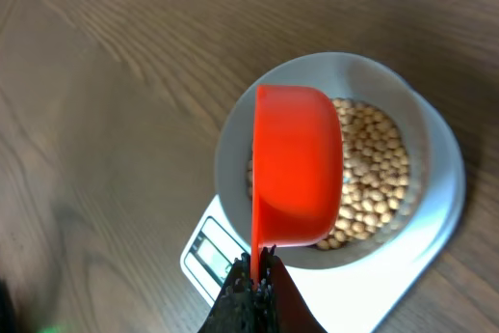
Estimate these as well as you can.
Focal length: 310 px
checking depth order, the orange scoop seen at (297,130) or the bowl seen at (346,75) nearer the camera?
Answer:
Should be the orange scoop.
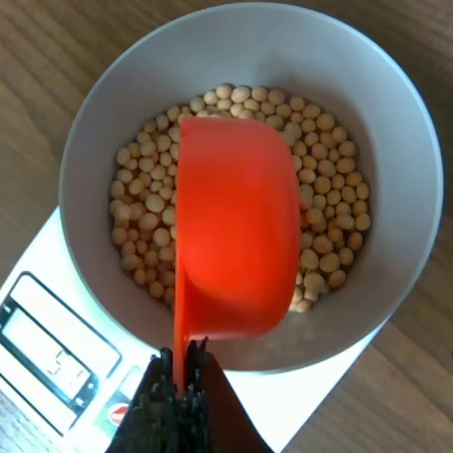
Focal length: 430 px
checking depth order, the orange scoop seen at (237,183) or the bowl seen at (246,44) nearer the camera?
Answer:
Should be the orange scoop.
